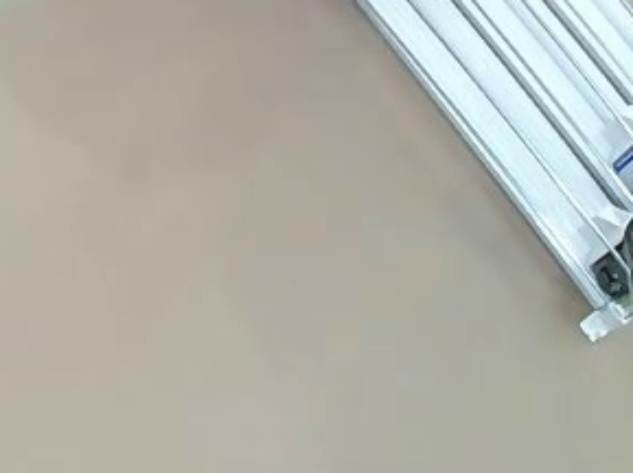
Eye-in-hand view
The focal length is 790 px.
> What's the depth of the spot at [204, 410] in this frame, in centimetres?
Somewhere near 51.5cm.
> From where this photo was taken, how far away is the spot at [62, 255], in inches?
Somewhere near 21.1in.
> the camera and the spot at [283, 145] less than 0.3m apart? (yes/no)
No.
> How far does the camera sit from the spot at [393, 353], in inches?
Approximately 21.2in.
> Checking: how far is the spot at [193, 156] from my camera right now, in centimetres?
56.7cm or so.
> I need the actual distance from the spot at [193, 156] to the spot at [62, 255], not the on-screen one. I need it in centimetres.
Just about 11.6cm.
